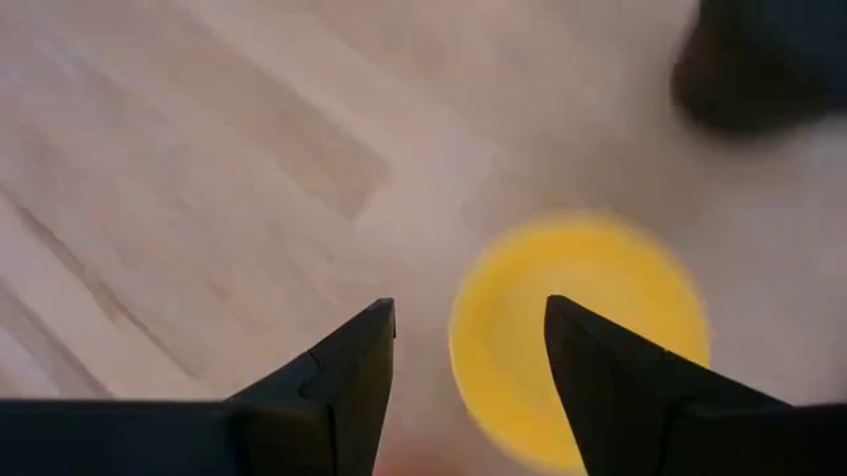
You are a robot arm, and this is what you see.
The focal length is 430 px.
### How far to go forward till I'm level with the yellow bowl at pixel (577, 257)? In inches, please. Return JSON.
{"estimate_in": 4.2}

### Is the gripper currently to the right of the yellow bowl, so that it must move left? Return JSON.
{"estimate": false}

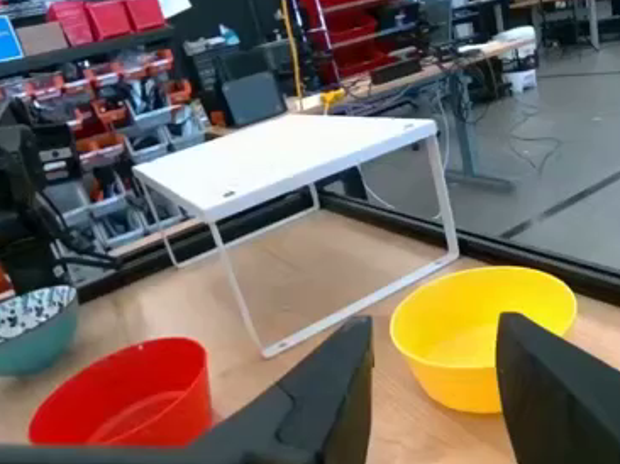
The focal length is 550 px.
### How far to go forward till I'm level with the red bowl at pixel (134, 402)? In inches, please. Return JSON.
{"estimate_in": 10.2}

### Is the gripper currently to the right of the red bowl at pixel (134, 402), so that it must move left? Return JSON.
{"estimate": true}

